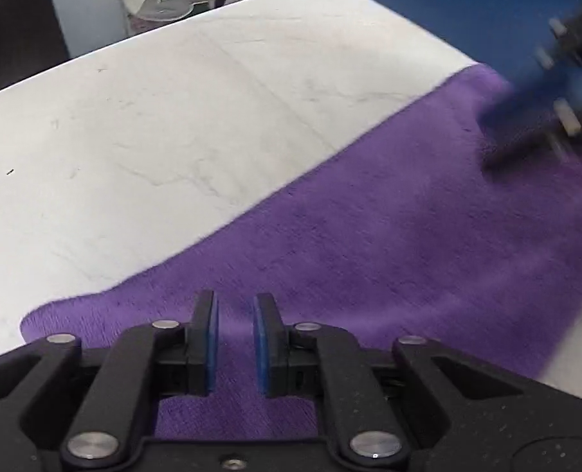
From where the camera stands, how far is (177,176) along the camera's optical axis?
259 mm

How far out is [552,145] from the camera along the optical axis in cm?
17.6

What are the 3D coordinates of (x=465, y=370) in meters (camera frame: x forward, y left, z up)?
(0.088, -0.035, -0.027)

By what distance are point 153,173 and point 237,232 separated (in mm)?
70

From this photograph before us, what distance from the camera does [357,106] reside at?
29.5 centimetres

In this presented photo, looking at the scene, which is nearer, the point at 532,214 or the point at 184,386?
the point at 184,386

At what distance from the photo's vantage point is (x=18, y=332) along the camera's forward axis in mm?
198

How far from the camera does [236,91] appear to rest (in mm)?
306

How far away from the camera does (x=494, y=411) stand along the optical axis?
0.07 meters

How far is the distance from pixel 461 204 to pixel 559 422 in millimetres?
180

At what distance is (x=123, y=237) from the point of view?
233mm

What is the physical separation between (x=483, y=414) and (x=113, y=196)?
229 millimetres

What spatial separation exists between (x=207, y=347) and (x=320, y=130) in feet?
0.66

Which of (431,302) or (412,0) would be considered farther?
(412,0)

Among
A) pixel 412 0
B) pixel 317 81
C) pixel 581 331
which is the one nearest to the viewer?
pixel 581 331

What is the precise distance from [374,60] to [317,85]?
0.06 metres

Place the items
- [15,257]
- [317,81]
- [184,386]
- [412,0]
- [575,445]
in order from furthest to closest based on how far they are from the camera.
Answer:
[412,0] → [317,81] → [15,257] → [184,386] → [575,445]

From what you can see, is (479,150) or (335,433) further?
(479,150)

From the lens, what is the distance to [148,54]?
0.34 meters

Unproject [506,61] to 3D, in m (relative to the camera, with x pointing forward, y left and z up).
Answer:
(0.330, -0.172, 0.130)

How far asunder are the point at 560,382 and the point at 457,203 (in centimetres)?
10.2

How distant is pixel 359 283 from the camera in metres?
0.21

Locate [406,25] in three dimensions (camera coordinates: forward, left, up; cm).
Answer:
(36.2, -9.9, 17.1)
